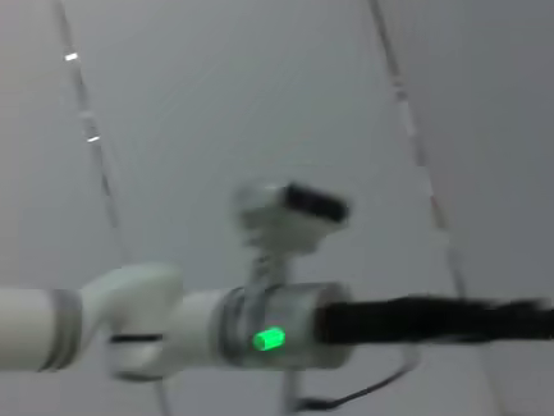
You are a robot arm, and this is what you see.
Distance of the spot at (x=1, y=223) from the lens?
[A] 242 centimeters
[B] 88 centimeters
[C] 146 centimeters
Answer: [B] 88 centimeters
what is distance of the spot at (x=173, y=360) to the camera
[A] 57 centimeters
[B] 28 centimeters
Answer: [A] 57 centimeters
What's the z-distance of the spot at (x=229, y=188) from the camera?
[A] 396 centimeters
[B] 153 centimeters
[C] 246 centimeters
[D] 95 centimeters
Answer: [D] 95 centimeters
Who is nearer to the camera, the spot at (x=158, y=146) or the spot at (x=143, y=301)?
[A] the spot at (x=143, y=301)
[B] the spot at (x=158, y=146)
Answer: [A] the spot at (x=143, y=301)
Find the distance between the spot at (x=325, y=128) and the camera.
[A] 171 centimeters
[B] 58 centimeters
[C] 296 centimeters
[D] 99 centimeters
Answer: [D] 99 centimeters
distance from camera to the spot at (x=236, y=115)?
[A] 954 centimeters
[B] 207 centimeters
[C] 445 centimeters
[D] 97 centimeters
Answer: [D] 97 centimeters
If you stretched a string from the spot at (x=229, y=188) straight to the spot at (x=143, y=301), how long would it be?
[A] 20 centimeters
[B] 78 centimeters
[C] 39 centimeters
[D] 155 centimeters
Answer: [C] 39 centimeters
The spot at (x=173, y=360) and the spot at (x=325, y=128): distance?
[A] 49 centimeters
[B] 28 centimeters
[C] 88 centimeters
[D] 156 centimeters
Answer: [A] 49 centimeters
